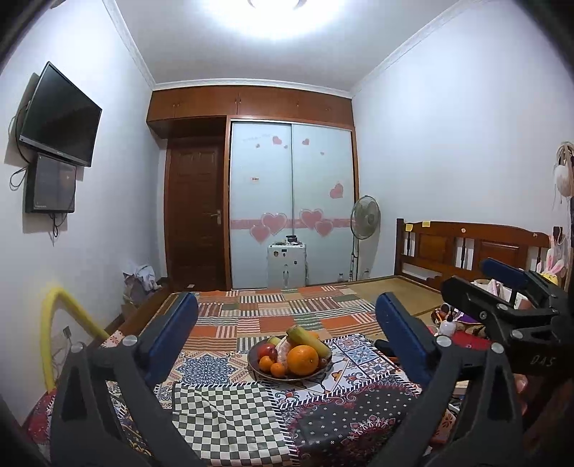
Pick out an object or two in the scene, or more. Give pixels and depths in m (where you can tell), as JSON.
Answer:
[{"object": "yellow tube", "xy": [46, 329]}, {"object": "fan", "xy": [365, 217], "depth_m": 2.026}, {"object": "wardrobe", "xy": [290, 204], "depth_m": 2.417}, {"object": "dark bowl", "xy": [263, 374], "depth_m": 0.386}, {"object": "patchwork-cloth table", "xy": [233, 423]}, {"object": "red apple", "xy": [267, 349], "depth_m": 0.441}]

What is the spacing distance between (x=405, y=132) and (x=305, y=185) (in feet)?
4.038

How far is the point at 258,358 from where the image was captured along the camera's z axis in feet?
1.475

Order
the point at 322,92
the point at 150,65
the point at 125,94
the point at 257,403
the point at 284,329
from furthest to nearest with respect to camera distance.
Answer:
the point at 322,92
the point at 150,65
the point at 125,94
the point at 284,329
the point at 257,403

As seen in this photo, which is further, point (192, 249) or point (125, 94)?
point (192, 249)

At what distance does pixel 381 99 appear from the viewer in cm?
186.7

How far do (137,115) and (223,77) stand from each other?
42.74 inches

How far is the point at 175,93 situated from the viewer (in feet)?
6.604

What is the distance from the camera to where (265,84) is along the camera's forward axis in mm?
2218

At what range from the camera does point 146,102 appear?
1833 mm

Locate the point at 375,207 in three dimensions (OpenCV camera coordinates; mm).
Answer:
(864, -239, 2059)

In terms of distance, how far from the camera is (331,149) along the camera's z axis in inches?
97.52

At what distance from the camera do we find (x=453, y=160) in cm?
115.4

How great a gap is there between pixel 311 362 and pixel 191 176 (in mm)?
2875

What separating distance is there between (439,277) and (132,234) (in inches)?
109.38

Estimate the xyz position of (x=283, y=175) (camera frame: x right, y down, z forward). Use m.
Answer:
(-0.046, -0.623, 2.386)

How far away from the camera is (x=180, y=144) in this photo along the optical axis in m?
2.656

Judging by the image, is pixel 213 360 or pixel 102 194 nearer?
pixel 213 360
